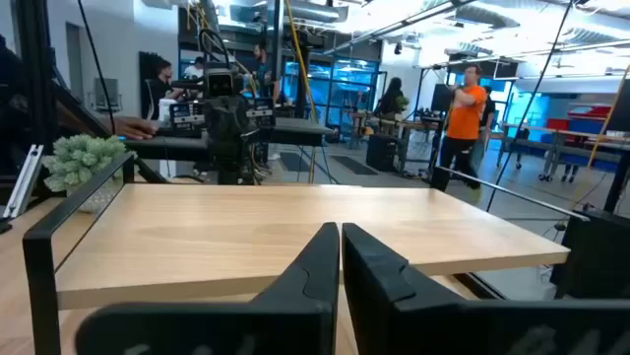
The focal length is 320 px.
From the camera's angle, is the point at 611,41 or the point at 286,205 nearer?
the point at 286,205

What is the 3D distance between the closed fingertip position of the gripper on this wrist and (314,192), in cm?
27.4

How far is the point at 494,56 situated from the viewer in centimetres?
412.7

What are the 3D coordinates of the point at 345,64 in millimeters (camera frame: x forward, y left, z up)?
(4374, -457, 1575)

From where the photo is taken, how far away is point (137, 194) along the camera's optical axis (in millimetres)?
306

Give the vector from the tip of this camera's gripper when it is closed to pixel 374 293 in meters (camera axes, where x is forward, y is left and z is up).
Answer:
(-0.041, -0.003, -0.006)

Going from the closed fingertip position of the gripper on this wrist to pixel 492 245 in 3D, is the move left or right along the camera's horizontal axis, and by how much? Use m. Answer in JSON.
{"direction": "right", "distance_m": 0.152}

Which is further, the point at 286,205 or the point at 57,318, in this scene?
the point at 286,205

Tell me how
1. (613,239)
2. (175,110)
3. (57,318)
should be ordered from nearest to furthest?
1. (57,318)
2. (175,110)
3. (613,239)

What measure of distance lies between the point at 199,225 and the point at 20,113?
0.605 meters

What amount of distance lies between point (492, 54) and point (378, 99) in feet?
5.213

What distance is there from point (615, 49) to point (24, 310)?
5.602 metres

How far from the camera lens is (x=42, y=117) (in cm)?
59.5

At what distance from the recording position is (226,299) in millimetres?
194

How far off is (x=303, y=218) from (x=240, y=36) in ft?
13.782

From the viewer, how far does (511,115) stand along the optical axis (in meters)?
4.302

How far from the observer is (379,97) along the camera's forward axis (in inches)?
176.27

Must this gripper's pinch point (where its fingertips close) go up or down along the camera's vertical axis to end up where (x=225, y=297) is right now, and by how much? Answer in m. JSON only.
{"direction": "down", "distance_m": 0.052}

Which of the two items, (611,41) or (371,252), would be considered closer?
(371,252)

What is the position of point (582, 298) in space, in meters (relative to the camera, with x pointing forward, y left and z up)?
(2.027, -1.733, -0.757)

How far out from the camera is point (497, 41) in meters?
4.168

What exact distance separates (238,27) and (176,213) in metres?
4.225

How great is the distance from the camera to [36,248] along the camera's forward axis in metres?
0.152

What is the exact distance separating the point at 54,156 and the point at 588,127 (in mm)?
5350

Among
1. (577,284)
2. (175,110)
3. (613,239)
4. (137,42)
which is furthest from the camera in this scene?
(137,42)

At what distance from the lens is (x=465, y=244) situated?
0.922 ft

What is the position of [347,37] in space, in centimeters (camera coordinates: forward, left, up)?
(432.9, -49.4, 192.2)
